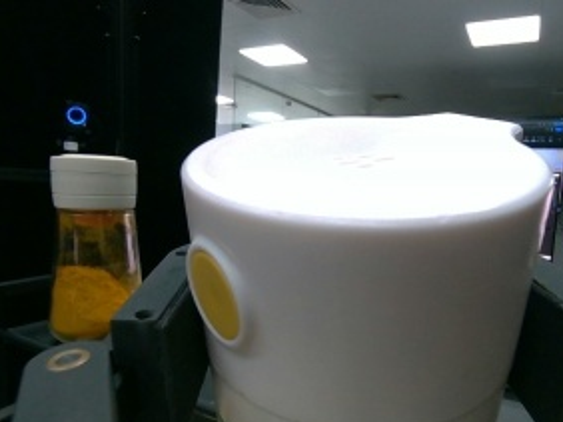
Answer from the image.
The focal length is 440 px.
The white lid at <92, 179> has a width of 1.3 inches.
From the viewpoint of this photo, the white lid at <92, 179> is 10.3 inches away.
